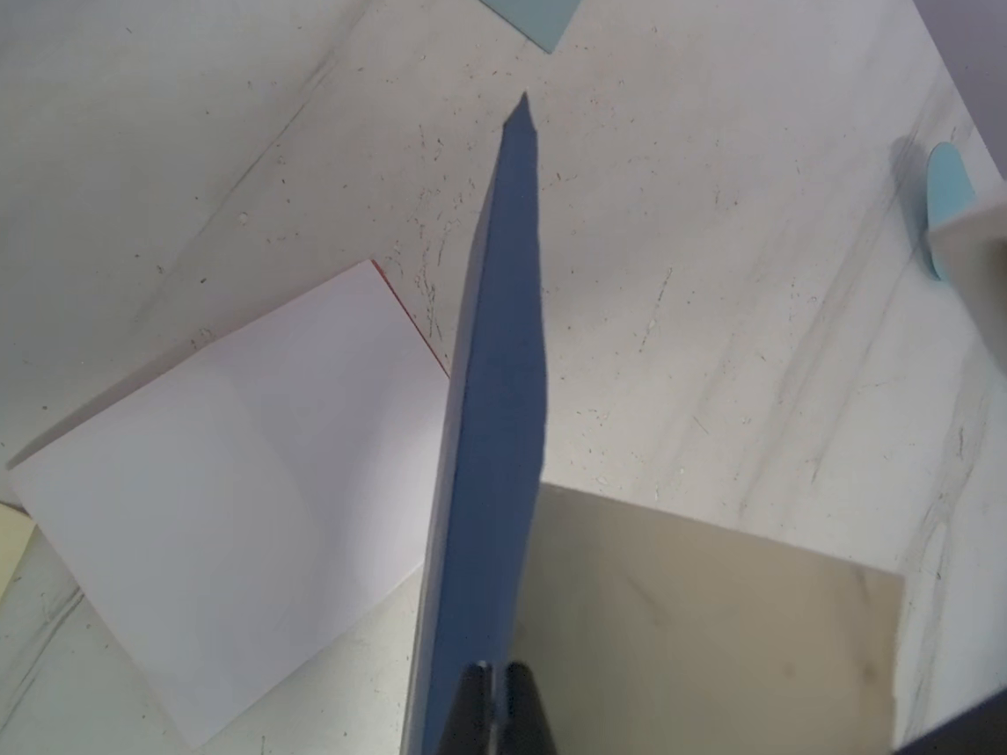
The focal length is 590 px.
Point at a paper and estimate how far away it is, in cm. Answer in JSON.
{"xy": [229, 509], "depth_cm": 25.3}
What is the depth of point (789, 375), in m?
0.36
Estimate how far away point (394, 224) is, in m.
0.30
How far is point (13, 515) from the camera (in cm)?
22.8
